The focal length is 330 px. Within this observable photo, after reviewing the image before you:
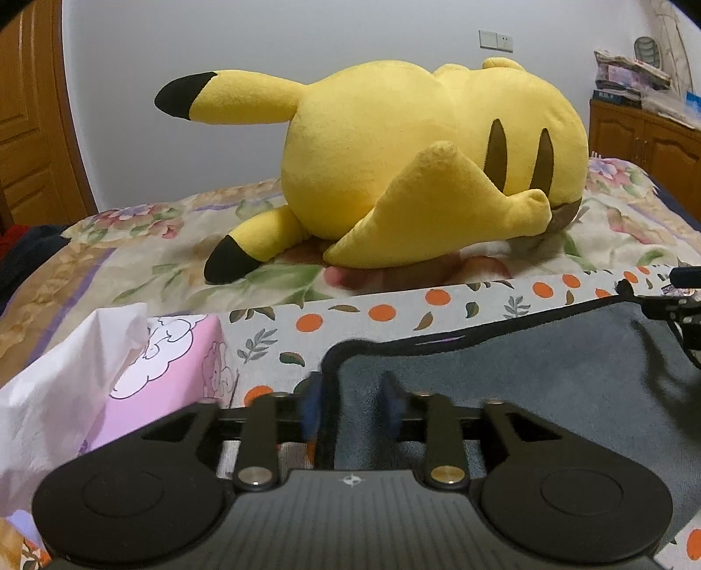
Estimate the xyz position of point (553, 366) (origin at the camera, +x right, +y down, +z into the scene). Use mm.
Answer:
(129, 40, 180)

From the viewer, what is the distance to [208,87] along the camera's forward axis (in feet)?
0.828

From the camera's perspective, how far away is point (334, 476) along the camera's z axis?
0.199 feet

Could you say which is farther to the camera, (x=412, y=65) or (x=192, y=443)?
(x=412, y=65)

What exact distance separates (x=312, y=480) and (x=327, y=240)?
13.55 inches

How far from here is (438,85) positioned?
0.297 metres

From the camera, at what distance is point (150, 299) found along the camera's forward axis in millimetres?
340

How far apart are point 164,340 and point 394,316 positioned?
0.164 metres

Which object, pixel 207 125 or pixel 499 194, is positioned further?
pixel 207 125

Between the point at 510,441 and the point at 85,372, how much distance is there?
0.155 metres

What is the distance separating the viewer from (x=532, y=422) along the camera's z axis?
0.078 meters

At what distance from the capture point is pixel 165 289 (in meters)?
0.355

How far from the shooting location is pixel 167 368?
0.139 meters

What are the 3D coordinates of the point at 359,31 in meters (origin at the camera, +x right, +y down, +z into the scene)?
(0.020, -1.096, 0.968)

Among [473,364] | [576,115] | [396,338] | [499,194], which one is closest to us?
[473,364]

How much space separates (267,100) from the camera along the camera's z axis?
0.275 meters

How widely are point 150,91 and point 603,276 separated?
1.614 m

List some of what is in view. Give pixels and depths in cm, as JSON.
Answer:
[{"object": "orange-dotted cloth", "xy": [394, 311], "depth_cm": 25.5}, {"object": "pink tissue box", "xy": [167, 377], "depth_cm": 13.5}, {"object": "grey towel", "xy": [526, 377], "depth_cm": 17.6}, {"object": "large yellow Pikachu plush", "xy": [416, 175], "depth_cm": 22.1}]
